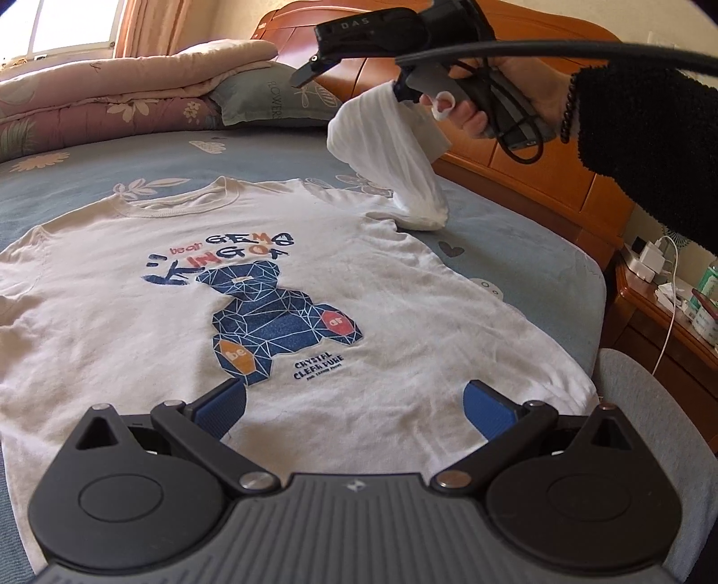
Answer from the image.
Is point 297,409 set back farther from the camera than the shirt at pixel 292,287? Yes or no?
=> no
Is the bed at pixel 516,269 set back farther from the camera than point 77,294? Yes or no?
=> yes
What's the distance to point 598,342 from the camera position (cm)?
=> around 32.7 cm
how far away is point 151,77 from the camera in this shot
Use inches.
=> around 23.9 in
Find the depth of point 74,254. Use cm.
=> around 22.3 cm
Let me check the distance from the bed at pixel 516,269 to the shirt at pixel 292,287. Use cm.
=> around 31.1 cm
